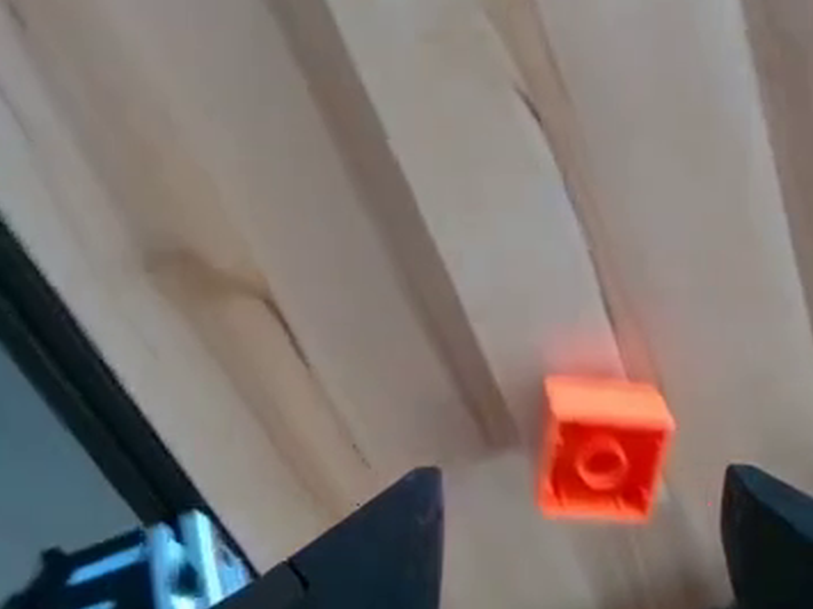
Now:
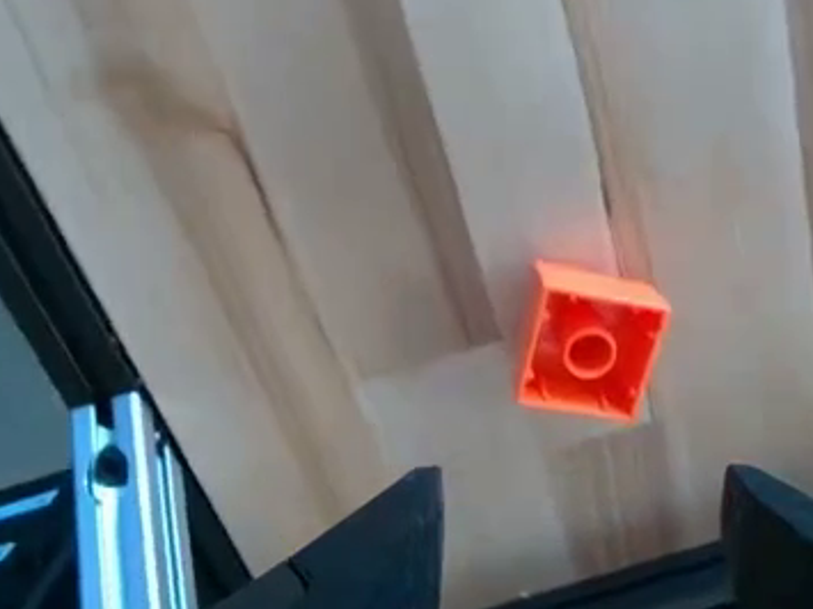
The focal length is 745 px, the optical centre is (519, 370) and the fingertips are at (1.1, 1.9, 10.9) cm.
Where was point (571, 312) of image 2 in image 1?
[582, 435]
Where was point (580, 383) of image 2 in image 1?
[596, 492]
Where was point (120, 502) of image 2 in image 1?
out of view
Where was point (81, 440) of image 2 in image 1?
[157, 553]
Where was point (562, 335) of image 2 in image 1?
[575, 454]
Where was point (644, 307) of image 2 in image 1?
[649, 428]
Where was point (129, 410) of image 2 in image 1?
[196, 529]
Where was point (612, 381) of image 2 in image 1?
[626, 487]
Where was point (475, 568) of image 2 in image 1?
out of view
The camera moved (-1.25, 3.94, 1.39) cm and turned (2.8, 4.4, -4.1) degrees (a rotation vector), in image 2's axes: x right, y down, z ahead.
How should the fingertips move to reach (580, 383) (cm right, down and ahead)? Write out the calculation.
In image 1: (596, 492)
Lens distortion: small
With the camera's turn undone = (596, 492) rotated by (-2.8, -4.4, 4.1) degrees = (529, 532)
Disparity in y = 532 − 383 = 149 px
Pixels from centre = 532 − 370 = 162 px
Depth = (focal length × move down − pixels from centre × move ahead) ÷ disparity = (745 × 3.94 − 162 × 1.39) ÷ 149 = (2935.3 − 225.18) ÷ 149 = 2710.12 ÷ 149 = 18.2 cm
Right of the camera = (x − centre x) × depth ÷ focal length = (580 − 519) × 18.2 ÷ 745 = 1.5 cm
Down from the camera = (y − centre y) × depth ÷ focal length = (383 − 370) × 18.2 ÷ 745 = 0.3 cm
Offset = (right, down, depth) − fingertips = (1.5, 0.3, 18.2) − (1.1, 1.9, 10.9) = (0.4, -1.6, 7.3) cm
Between the fingers? no
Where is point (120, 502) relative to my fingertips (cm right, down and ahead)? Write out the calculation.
In image 1: out of view, so can't triangulate
Depth by eye ≈ 18.8 cm
Right of the camera = (x − centre x) × depth ÷ focal length = (120 − 519) × 18.8 ÷ 745 = -10.1 cm
Down from the camera = (y − centre y) × depth ÷ focal length = (502 − 370) × 18.8 ÷ 745 = 3.3 cm
Offset = (right, down, depth) − fingertips = (-10.1, 3.3, 18.8) − (1.1, 1.9, 10.9) = (-11.2, 1.4, 7.9) cm
Between the fingers? no
